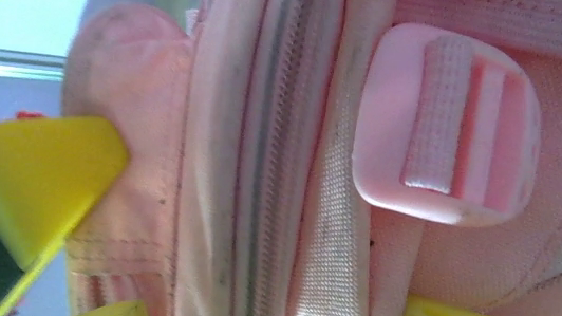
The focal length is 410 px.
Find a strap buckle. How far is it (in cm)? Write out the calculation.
Pixel: (449, 140)
Edges: (431, 220), (469, 38)
Span in pixels = √((469 - 431)² + (220 - 38)²) = 186 px
Actual span ≈ 3.4 cm
Depth = focal length · actual span / span in pixels = 410 · 3.4 / 186 = 7.5 cm
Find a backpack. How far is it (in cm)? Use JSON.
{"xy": [285, 165], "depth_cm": 8.4}
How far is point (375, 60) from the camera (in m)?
0.078
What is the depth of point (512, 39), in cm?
8.2
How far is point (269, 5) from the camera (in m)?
0.080
